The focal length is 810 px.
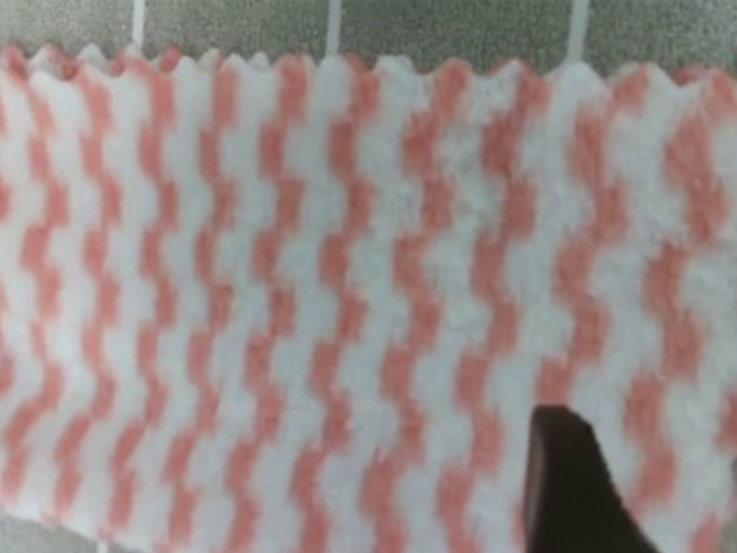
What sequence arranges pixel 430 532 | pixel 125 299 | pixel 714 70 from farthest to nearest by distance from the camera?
pixel 125 299 > pixel 430 532 > pixel 714 70

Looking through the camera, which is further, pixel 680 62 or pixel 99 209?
pixel 99 209

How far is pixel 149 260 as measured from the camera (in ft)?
0.590

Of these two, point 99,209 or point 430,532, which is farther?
point 99,209

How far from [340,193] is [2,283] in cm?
8.9

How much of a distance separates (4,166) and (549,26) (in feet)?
0.419

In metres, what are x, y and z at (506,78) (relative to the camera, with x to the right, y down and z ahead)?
(0.025, -0.036, 0.148)

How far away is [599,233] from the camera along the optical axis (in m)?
0.144

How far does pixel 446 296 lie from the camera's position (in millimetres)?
155

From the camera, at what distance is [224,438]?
174mm

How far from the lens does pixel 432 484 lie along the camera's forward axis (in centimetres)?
15.7

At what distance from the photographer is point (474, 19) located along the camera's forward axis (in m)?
0.152

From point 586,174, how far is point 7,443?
143 mm

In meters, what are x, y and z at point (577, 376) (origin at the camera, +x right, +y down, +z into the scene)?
(0.038, 0.018, 0.147)

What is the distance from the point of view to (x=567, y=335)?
147mm

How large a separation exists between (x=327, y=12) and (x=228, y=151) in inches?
1.37

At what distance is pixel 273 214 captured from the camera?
0.550 feet

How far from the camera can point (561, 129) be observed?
0.477 ft

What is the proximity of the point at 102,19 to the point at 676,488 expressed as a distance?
0.498 feet

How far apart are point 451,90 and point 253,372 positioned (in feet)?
0.231

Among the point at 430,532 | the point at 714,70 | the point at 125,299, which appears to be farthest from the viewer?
the point at 125,299

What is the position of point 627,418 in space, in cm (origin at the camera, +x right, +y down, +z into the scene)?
(4.6, 2.5, 14.4)
